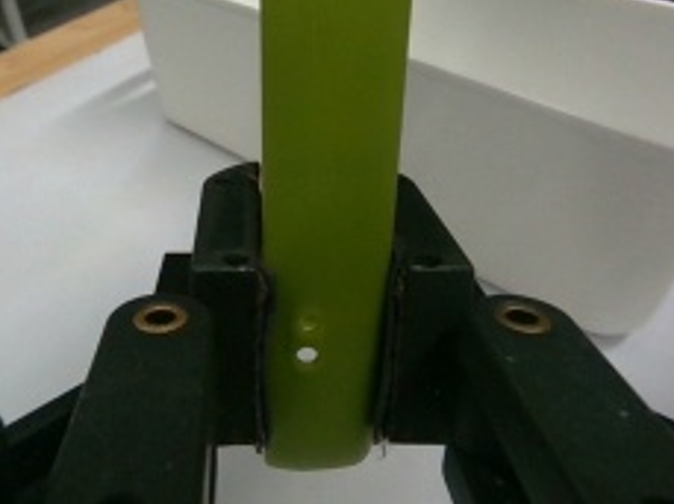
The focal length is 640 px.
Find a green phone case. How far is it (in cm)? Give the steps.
Location: (339, 122)
Edges: (260, 157), (398, 157)
Size in pixels = 398 - 260 = 138 px
Real size ≈ 1.6 cm
Distance from the camera = focal length × real size / size in pixels = 640 × 1.6 / 138 = 7.4 cm
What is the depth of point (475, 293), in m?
0.080
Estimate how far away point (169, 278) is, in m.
0.092
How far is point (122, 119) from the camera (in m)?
0.383
